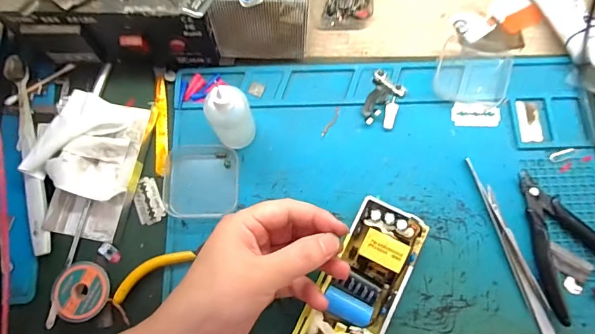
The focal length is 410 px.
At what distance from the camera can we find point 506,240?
0.345m

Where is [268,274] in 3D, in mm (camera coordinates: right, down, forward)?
(-18, 66, 251)

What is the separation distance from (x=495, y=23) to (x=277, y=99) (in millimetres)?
230

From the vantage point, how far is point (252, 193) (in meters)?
0.357

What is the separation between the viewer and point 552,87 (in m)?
0.380

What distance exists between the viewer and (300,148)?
37.4 centimetres

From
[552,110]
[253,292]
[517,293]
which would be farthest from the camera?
[552,110]

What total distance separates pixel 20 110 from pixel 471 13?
0.438 metres

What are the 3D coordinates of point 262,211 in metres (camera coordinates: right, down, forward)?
(-0.025, 0.032, 0.288)

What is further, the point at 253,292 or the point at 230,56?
the point at 230,56

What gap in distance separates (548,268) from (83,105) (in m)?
0.421

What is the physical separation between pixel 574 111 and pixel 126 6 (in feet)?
1.293

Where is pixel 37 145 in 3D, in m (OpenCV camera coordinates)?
(-0.224, -0.019, 0.353)

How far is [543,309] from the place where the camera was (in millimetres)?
326

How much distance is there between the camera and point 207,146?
0.373 meters

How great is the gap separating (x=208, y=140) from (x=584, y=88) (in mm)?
348

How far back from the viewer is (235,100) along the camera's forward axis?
310 millimetres

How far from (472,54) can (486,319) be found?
0.239 metres

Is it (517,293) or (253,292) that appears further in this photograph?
(517,293)

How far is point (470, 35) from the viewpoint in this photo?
15.86 inches

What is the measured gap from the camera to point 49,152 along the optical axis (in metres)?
0.350

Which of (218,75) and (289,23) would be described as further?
(218,75)

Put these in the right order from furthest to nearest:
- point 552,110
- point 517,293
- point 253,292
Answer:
point 552,110 > point 517,293 > point 253,292
